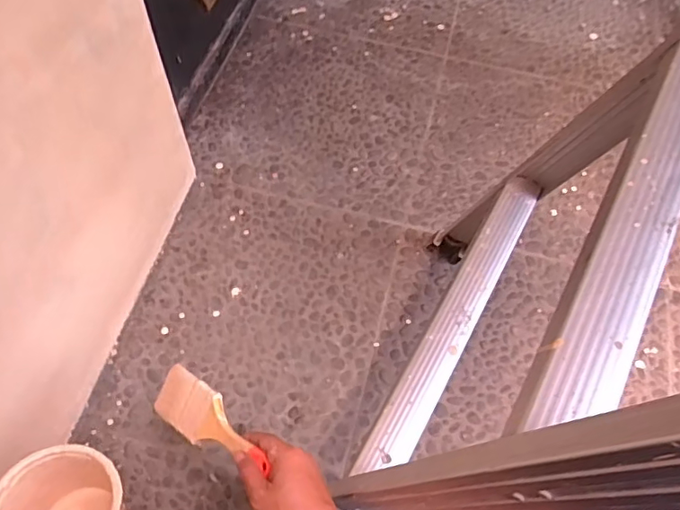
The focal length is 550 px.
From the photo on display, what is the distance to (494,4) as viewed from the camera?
138.8 centimetres

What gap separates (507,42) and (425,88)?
26.4cm

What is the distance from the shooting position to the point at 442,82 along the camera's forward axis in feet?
4.046

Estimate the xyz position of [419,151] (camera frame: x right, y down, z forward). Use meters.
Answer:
(0.160, -0.206, 1.133)

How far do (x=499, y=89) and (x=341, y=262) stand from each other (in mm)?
568

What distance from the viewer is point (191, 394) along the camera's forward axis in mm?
617

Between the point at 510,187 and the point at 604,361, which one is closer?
the point at 604,361

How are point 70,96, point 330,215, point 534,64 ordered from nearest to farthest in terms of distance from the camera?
point 70,96 < point 330,215 < point 534,64

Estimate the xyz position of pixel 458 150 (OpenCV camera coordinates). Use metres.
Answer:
(0.242, -0.209, 1.139)

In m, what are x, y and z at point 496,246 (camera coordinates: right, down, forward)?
(0.202, -0.009, 0.713)

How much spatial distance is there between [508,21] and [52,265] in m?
1.158

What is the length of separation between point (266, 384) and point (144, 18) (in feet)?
1.828

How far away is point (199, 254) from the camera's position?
0.988 metres

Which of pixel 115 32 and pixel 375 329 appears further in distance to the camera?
pixel 375 329

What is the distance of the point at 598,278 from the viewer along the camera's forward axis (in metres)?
0.369

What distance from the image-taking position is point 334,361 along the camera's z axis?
890 mm

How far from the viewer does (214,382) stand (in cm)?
86.6

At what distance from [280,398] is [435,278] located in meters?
0.341

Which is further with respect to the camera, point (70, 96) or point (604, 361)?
point (70, 96)

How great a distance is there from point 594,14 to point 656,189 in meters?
1.180

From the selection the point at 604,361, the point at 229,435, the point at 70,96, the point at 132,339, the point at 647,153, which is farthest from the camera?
the point at 132,339

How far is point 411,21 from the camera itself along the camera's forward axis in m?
1.350

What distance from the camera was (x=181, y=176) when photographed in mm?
1002
